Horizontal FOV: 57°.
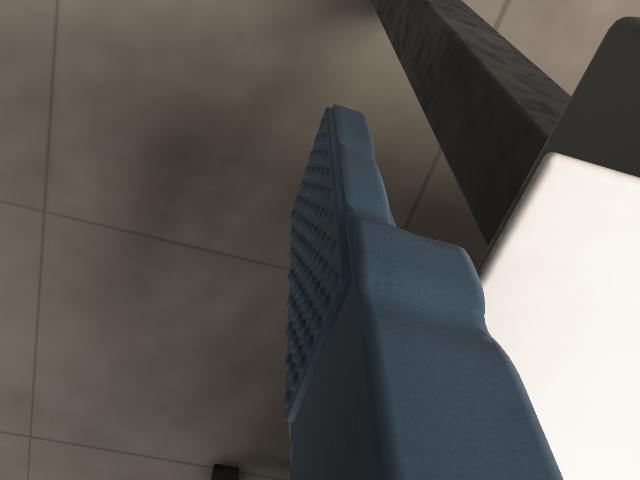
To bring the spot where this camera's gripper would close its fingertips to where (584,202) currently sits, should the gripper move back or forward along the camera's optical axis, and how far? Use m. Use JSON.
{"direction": "back", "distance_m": 0.048}

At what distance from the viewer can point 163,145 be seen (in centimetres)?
92.7

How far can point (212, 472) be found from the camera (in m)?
1.35

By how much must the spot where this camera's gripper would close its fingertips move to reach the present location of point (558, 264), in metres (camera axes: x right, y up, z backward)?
(0.045, -0.024, 0.042)

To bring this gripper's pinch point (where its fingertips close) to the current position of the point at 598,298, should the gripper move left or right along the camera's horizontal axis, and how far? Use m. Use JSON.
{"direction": "right", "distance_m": 0.054}

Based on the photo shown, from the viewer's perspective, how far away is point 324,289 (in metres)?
0.09

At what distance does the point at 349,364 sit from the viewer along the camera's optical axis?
0.07 m

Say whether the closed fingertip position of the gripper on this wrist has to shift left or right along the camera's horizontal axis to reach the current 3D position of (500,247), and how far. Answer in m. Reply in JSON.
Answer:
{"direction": "right", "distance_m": 0.035}

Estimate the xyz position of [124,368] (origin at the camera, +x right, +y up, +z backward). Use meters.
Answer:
(-0.398, -0.262, -1.188)

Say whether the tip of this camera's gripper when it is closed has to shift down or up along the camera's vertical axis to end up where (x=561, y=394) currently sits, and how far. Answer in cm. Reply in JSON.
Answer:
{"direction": "down", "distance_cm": 5.1}

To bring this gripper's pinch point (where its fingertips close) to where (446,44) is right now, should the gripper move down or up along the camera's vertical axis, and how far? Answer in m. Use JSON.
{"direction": "up", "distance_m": 0.121}

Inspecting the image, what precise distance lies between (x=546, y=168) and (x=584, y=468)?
0.260ft

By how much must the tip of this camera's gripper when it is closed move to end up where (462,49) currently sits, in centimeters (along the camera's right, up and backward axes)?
(9.7, 10.6, -24.0)

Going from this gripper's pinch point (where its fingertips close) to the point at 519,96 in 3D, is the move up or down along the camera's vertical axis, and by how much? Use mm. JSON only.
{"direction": "up", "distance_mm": 56}

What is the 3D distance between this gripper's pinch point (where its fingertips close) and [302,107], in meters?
0.78

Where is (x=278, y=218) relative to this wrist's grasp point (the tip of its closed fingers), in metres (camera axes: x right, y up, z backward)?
(-0.068, 0.018, -0.861)

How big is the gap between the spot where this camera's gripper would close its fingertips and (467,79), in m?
0.25

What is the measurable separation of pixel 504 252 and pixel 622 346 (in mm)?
35

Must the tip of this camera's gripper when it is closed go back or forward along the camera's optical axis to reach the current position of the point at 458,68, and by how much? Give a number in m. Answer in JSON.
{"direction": "forward", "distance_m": 0.238}

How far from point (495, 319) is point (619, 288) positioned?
2.2 cm
